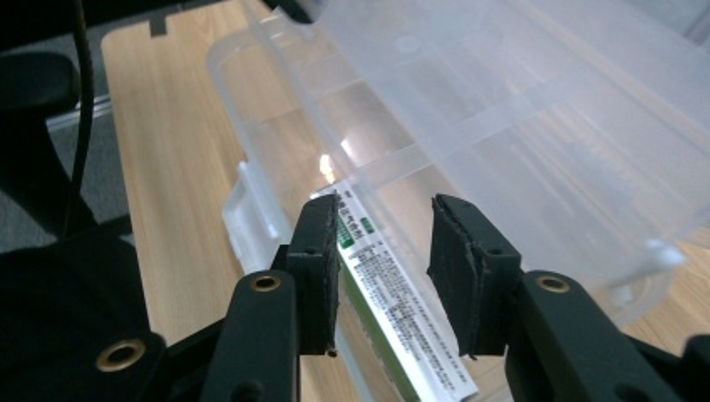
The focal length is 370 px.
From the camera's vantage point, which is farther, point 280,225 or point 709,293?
point 709,293

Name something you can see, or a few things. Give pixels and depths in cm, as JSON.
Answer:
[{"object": "carton", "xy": [394, 309], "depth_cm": 19.0}]

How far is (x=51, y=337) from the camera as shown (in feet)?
1.02

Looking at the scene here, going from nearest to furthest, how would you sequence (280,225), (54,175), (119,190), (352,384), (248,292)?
(248,292) → (280,225) → (352,384) → (54,175) → (119,190)

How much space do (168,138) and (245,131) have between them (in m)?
0.17

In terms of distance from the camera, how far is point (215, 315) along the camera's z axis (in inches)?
11.16

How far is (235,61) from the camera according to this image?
0.32 meters

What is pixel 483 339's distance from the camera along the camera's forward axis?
0.08 meters

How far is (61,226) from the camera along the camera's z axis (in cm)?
51.2

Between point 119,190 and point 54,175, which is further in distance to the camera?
point 119,190

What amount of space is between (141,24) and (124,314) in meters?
0.38

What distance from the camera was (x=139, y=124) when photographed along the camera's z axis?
386 millimetres

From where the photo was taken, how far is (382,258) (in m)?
0.21

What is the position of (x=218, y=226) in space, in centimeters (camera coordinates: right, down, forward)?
(-12.1, 2.3, 32.3)

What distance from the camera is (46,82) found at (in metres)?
0.36

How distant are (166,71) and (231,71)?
16.4 centimetres

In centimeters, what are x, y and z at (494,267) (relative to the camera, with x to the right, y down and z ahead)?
(2.8, 1.3, 7.3)

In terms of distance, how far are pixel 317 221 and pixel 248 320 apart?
0.04 m
